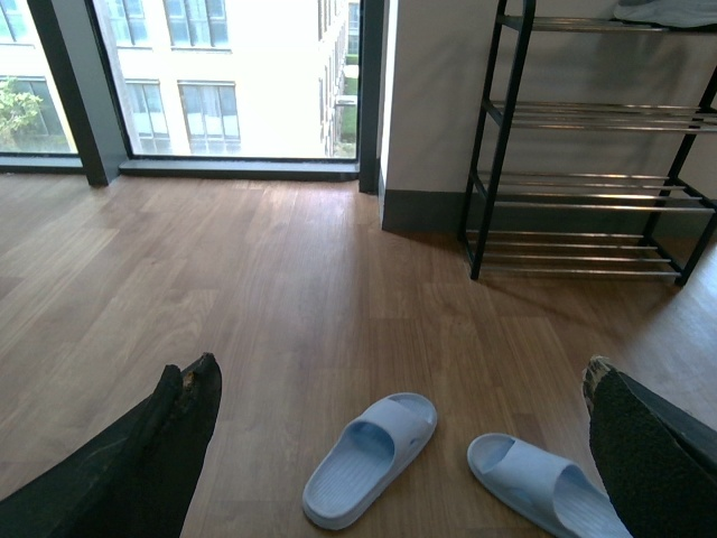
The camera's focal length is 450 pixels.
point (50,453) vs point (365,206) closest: point (50,453)
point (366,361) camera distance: 0.80 m
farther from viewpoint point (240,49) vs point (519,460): point (240,49)
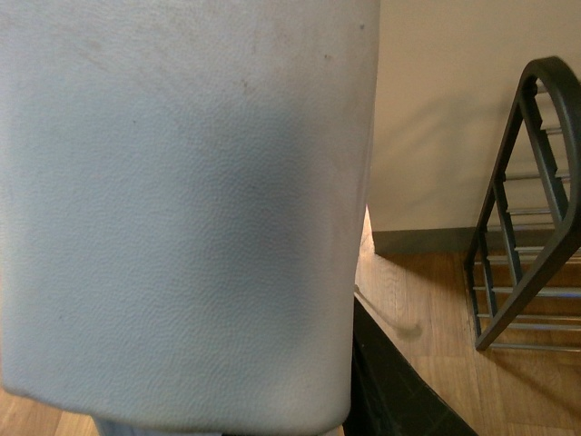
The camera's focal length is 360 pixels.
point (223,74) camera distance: 0.06 m
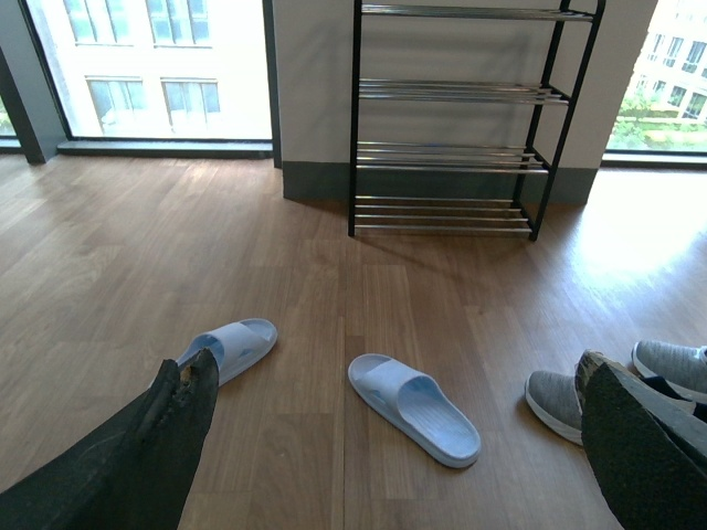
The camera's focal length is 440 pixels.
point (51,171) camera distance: 1.58 m
